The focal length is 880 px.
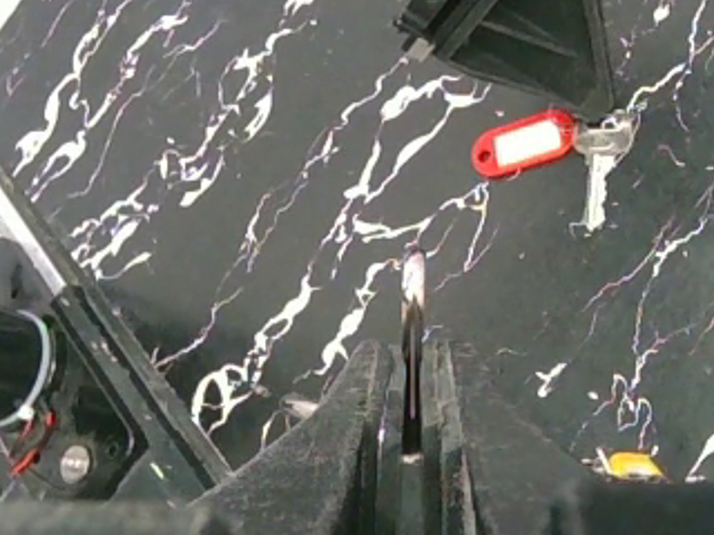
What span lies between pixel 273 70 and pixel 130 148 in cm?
10.7

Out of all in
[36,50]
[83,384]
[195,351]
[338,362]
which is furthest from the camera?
[36,50]

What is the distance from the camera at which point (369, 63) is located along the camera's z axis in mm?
448

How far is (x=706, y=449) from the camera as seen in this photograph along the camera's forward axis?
11.96 inches

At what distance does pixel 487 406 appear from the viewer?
10.8cm

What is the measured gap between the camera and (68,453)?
0.47 m

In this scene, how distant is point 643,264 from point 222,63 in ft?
0.93

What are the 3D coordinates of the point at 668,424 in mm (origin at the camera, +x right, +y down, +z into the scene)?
(114, 58, 314)

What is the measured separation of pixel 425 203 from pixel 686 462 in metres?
0.16

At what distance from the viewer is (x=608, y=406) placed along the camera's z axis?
12.92 inches

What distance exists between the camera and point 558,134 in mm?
371

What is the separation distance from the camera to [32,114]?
601 millimetres

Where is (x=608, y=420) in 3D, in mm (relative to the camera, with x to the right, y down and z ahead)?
(95, 58, 327)

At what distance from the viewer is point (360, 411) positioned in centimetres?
10.8

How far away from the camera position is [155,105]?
20.96 inches

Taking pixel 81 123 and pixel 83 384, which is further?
pixel 81 123

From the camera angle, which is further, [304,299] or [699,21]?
[304,299]

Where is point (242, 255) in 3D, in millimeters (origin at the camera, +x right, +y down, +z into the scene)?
(-58, -7, 456)

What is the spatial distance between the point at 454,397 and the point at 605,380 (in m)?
0.24

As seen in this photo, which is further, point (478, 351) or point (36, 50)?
point (36, 50)

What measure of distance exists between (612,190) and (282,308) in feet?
0.55

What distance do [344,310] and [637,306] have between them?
0.14 m

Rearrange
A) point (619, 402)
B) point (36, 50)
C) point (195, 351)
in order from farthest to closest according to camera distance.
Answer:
point (36, 50) > point (195, 351) > point (619, 402)
